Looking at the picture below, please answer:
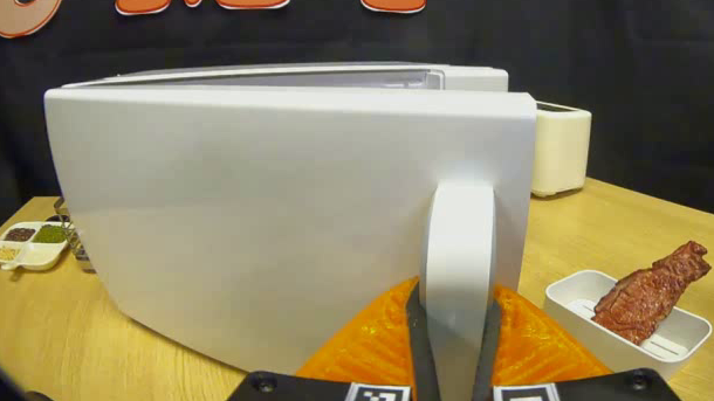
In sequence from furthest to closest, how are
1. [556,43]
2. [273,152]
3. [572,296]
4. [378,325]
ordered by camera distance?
[556,43]
[572,296]
[273,152]
[378,325]

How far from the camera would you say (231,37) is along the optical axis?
0.662 m

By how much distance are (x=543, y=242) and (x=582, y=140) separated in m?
0.220

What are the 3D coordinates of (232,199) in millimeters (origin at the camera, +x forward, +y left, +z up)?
(145, 50, -1)

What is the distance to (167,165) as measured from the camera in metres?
0.151

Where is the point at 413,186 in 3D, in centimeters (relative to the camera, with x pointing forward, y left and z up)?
(12.3, -1.9, 0.5)

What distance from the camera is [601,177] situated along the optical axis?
2.975ft

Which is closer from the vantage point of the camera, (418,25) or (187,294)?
(187,294)

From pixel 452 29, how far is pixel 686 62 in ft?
2.046

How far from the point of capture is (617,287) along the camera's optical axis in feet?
0.842

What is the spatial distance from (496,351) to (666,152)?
0.978 m

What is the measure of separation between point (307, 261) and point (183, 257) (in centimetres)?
7.4

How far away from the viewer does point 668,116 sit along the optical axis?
67.8cm

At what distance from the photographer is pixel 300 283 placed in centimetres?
15.5

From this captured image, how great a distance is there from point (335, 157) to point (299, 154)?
0.044 ft

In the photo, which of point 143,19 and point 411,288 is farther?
point 143,19

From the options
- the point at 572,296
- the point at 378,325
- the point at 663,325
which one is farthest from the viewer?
the point at 572,296

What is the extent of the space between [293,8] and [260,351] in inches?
28.16

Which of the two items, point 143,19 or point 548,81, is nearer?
point 143,19

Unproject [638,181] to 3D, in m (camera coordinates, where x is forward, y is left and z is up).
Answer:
(0.799, -0.742, 0.019)

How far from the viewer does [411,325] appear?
0.352ft

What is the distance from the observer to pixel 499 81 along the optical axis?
0.305 metres

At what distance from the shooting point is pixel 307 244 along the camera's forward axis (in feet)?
0.473
